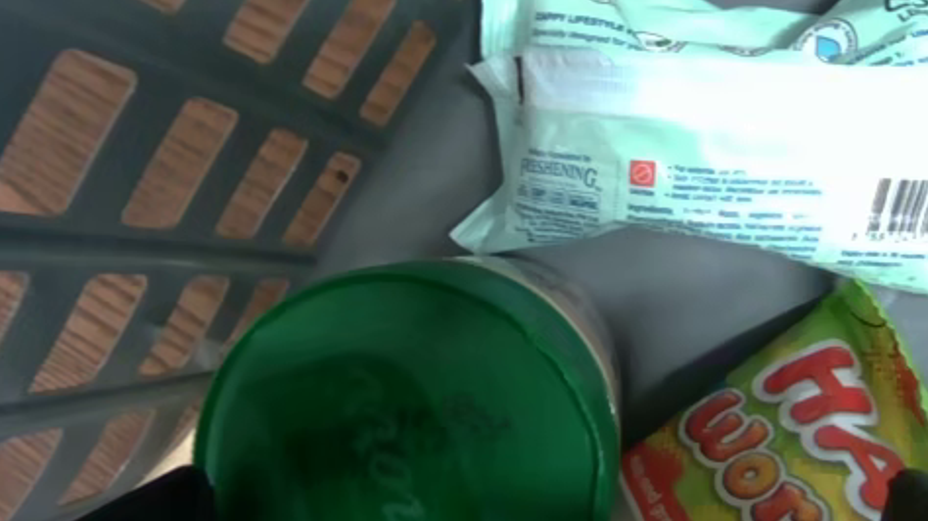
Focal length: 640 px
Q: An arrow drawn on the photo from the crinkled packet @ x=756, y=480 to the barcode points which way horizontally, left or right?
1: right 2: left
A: 1
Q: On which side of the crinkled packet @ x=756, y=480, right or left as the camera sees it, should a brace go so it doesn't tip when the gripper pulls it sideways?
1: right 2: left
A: 2
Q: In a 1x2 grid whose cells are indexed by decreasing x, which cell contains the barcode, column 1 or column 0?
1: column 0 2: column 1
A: 1
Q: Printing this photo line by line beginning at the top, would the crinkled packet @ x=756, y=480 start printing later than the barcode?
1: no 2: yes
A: 2
